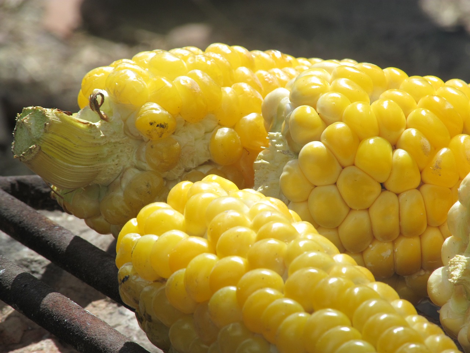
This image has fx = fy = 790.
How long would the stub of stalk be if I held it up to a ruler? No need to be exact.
30 millimetres.
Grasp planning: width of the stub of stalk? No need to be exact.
21 millimetres.
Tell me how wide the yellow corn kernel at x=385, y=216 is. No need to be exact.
7 millimetres.
